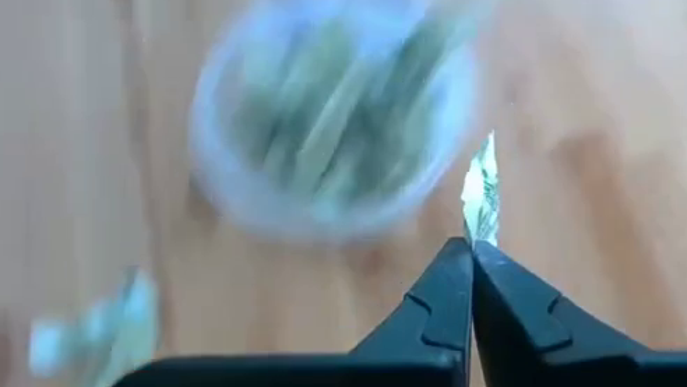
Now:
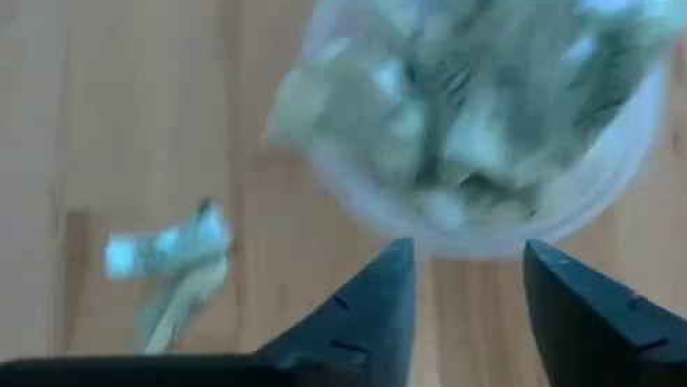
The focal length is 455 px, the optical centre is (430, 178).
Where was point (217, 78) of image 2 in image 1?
[130, 162]
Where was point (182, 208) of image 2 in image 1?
[106, 284]
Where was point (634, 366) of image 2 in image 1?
on the gripper
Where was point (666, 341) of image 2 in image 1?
on the gripper
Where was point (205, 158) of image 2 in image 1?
[126, 233]
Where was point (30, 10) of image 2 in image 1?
out of view
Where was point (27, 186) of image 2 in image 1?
out of view
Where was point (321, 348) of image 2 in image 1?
on the gripper
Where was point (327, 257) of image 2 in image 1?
[254, 297]
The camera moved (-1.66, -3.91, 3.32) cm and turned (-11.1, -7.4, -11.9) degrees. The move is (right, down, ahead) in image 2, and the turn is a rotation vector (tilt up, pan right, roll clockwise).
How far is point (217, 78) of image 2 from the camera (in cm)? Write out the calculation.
Match in image 1: (130, 162)
Lens distortion: small
Corrected for the turn = (130, 162) rotated by (11.1, 7.4, 11.9) degrees = (217, 23)
Disparity in y = 23 - 78 = -55 px
Pixels from centre = 23 - 178 = -155 px
Depth = (focal length * move down - pixels from centre * move ahead) / disparity = (455 * (-3.91) - (-155) * 3.32) / (-55) = (-1779.05 - (-514.6)) / (-55) = -1264.45 / (-55) = 23.0 cm
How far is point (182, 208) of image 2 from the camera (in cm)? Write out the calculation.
Match in image 1: (106, 284)
Lens distortion: small
Corrected for the turn = (106, 284) rotated by (11.1, 7.4, 11.9) degrees = (186, 133)
Disparity in y = 133 - 208 = -75 px
Pixels from centre = 133 - 178 = -45 px
Depth = (focal length * move down - pixels from centre * move ahead) / disparity = (455 * (-3.91) - (-45) * 3.32) / (-75) = (-1779.05 - (-149.4)) / (-75) = -1629.65 / (-75) = 21.7 cm
